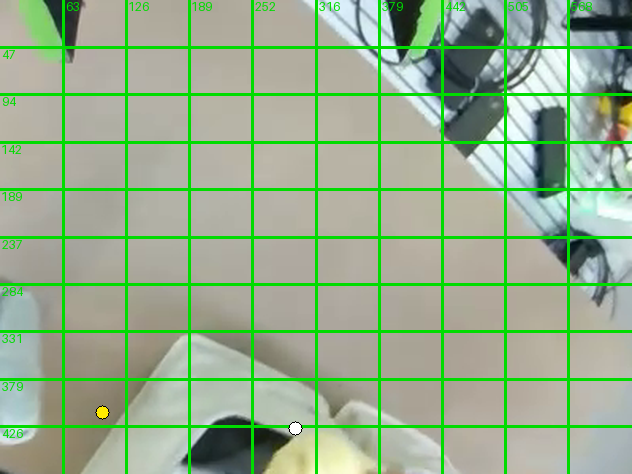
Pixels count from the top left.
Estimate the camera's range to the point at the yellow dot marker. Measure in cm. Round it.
It's roughly 57 centimeters from the lens.
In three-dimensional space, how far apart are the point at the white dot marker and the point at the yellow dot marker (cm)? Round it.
Roughly 22 centimeters.
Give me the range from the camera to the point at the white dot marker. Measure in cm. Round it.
About 51 centimeters from the camera.
